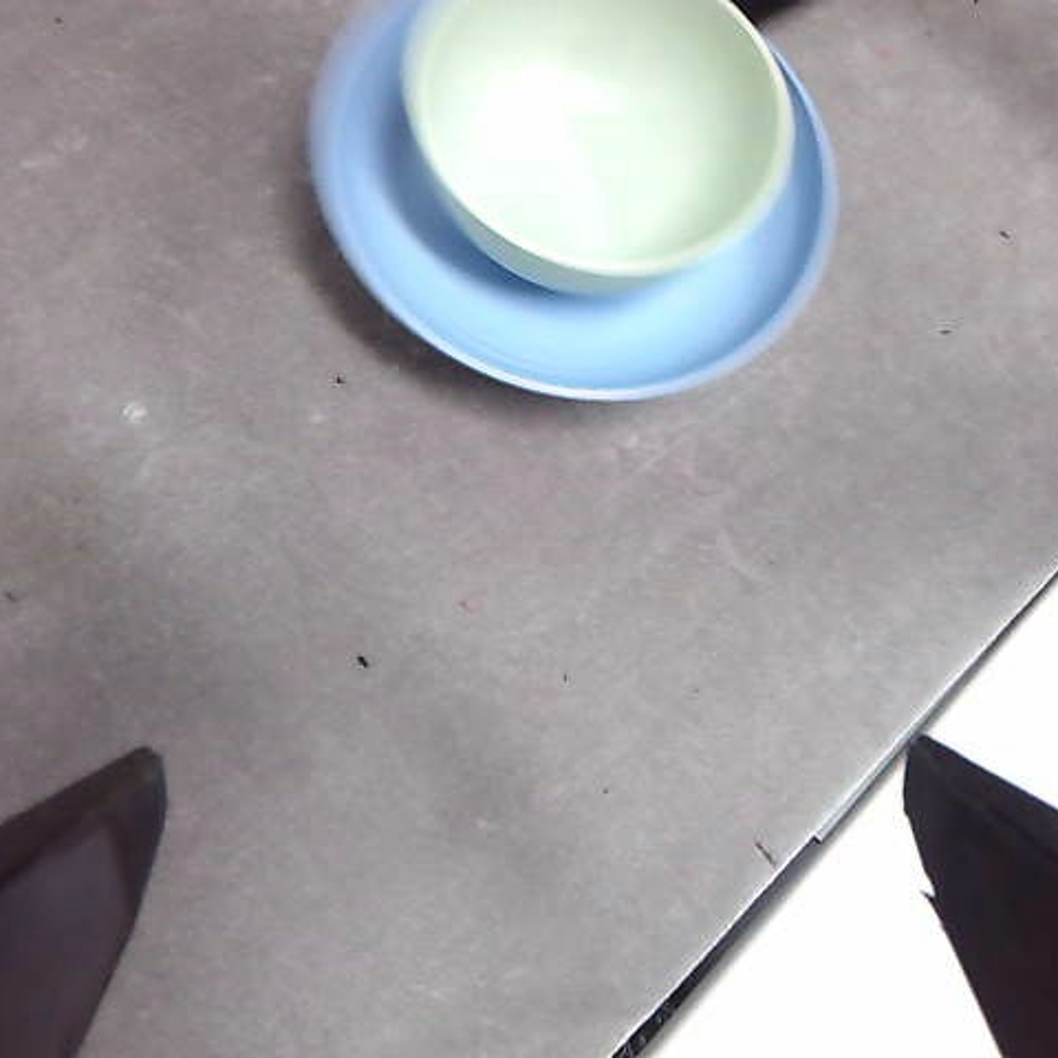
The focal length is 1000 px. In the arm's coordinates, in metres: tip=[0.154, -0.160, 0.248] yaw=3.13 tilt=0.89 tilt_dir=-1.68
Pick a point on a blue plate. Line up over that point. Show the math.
Blue plate: pixel (523, 331)
Spot straight below the gripper: (457, 983)
Offset right in the image: about 0.018 m
Offset up in the image: about 0.255 m
Image right, in the arm's axes = (cos(yaw), sin(yaw)) = (cos(3.13), sin(3.13)) = (-1.000, 0.012)
Image up, in the arm's axes = (-sin(yaw), cos(yaw)) = (-0.012, -1.000)
Move = offset right * image right + offset up * image up = 0.018 * (-1.000, 0.012) + 0.255 * (-0.012, -1.000) = (-0.021, -0.255) m
New position = tip + move = (0.154, -0.160) + (-0.021, -0.255) = (0.133, -0.415) m
Length of the move = sqrt((-0.021)^2 + (-0.255)^2) = 0.256 m
Lined up before the move (within 0.02 m)? 0.256 >= 0.02, so no
